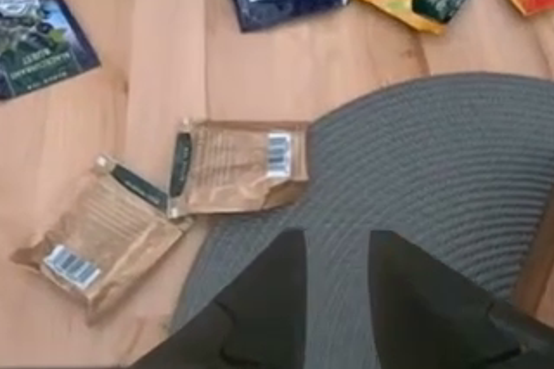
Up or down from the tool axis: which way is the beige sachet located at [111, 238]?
In gripper coordinates, pointing straight at the beige sachet located at [111, 238] requires the gripper to move down.
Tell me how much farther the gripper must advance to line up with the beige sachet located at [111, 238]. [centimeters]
15.6 centimeters along the approach axis.
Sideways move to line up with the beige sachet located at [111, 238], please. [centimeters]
For the beige sachet located at [111, 238]: 10.1 centimeters to the left.
